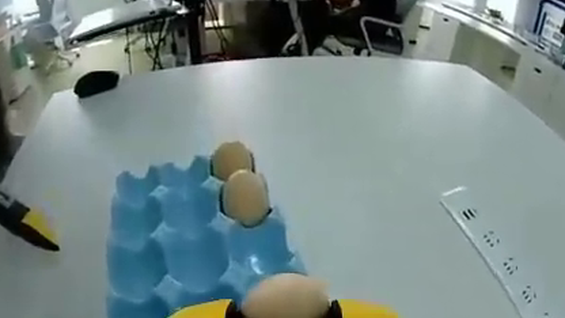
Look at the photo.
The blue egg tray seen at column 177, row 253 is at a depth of 195 mm.
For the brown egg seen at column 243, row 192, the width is 38 mm.
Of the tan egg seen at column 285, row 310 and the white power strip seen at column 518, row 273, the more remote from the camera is the white power strip.
